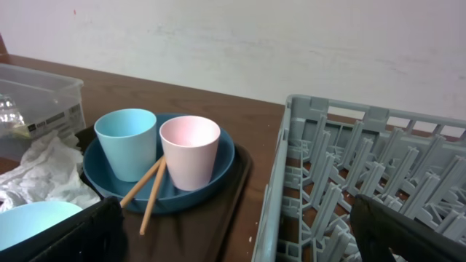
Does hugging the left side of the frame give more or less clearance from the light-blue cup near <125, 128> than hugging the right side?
less
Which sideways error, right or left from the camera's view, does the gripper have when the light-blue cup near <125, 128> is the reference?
right
